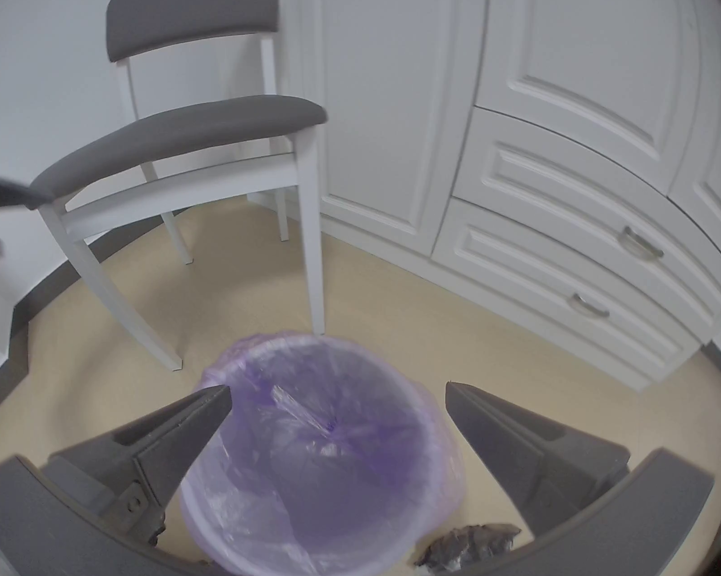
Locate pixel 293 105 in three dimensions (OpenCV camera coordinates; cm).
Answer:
(-6.3, -18.4, 18.8)

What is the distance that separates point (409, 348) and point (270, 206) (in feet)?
2.398

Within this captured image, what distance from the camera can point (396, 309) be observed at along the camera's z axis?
584mm

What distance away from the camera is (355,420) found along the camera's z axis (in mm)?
247

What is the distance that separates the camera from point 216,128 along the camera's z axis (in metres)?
0.154

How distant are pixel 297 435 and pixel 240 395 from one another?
111 mm

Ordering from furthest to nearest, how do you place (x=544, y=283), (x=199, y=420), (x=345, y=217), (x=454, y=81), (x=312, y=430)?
(x=345, y=217), (x=544, y=283), (x=454, y=81), (x=312, y=430), (x=199, y=420)

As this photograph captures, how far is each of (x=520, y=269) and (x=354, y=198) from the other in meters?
0.445

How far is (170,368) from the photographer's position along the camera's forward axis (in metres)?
0.386

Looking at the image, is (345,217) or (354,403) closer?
(354,403)

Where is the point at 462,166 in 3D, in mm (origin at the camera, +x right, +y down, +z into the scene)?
(205, -233, 408)

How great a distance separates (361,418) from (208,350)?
39.9 cm

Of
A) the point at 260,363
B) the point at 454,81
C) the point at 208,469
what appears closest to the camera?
the point at 208,469

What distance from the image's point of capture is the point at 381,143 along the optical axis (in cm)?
46.2

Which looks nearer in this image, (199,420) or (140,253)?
(199,420)

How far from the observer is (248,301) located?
554 millimetres

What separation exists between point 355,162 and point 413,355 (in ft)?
1.552

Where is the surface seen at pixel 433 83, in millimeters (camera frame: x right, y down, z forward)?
(145, -367, 327)

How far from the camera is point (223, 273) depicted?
2.005 ft

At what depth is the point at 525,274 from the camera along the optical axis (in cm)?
47.4

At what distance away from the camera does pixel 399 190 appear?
1.701 feet

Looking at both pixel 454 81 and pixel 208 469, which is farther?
pixel 454 81

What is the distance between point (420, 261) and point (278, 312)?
1.291 feet
